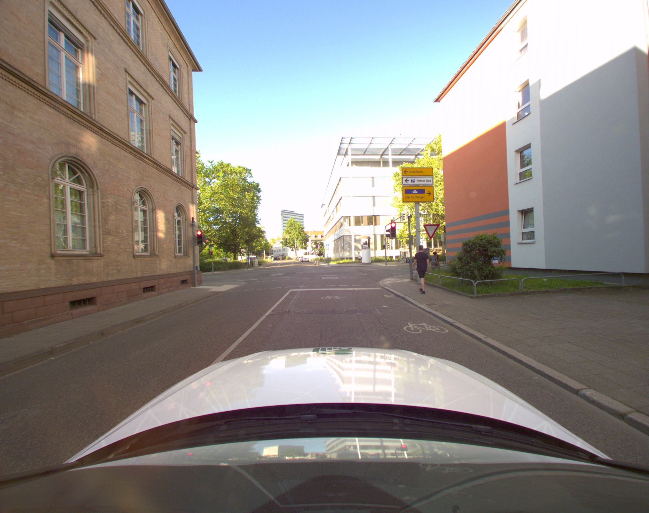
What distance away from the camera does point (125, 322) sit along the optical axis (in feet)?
20.9

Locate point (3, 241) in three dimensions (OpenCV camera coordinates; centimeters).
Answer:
(-717, -29, 534)

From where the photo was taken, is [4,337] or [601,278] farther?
[601,278]

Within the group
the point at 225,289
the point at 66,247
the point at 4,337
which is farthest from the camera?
the point at 225,289

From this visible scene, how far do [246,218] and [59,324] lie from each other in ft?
92.8

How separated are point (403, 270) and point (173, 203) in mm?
17258

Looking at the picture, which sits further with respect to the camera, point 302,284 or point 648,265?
point 302,284

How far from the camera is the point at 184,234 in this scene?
45.0ft

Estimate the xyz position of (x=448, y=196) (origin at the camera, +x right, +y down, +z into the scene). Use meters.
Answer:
(8.23, -3.98, 16.70)

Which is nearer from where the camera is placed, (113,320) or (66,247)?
(113,320)

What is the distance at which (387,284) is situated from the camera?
12139 mm

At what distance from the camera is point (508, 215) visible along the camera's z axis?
11.9m

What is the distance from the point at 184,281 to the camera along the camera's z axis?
13.5m

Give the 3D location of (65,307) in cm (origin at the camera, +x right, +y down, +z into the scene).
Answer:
(-712, 140, 656)

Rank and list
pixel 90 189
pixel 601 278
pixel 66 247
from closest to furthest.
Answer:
1. pixel 66 247
2. pixel 90 189
3. pixel 601 278

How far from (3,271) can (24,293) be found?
2.08ft

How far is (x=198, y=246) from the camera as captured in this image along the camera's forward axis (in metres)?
15.0

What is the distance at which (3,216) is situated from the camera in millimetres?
5381

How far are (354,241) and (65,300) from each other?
42766mm

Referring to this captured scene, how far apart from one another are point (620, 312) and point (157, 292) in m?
14.6

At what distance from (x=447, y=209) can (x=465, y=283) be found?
891 cm

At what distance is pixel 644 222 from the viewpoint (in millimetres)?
7205

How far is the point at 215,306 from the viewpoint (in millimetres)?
8421
